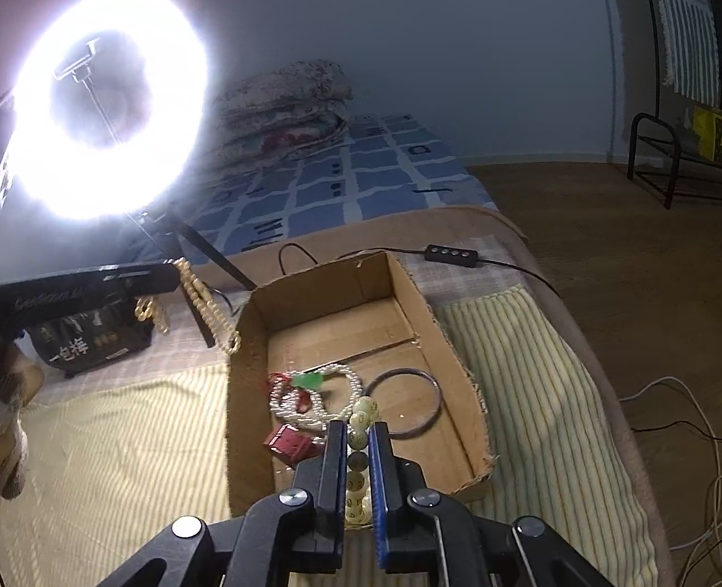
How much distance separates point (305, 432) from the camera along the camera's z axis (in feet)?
0.910

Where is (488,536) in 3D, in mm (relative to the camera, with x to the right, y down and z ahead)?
(29, 51, 57)

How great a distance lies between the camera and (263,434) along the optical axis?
0.272 metres

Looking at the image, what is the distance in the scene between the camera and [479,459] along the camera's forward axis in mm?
201

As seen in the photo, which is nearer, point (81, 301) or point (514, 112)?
point (81, 301)

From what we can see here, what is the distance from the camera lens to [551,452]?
218mm

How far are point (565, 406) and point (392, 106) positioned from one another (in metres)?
1.519

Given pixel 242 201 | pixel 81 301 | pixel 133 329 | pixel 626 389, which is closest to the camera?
pixel 81 301

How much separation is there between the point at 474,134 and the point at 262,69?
102.8 centimetres

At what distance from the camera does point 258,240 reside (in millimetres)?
643

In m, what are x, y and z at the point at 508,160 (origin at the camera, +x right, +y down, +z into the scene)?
(0.756, -0.709, 1.569)

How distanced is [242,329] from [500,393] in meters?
0.252

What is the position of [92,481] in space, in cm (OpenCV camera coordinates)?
(-32.2, 21.0, 26.9)

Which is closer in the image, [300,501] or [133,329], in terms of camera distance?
[300,501]

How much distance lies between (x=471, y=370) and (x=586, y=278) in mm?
786

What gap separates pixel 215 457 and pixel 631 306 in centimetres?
98.9

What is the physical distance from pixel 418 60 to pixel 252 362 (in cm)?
152.3

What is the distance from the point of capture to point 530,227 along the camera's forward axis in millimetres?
1093

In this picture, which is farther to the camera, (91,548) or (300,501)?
(91,548)

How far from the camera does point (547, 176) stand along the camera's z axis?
1391 mm

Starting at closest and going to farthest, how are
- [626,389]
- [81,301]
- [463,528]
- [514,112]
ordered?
1. [463,528]
2. [81,301]
3. [626,389]
4. [514,112]

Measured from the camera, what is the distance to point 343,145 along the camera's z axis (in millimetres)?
1082

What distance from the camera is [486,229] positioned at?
1.607 ft
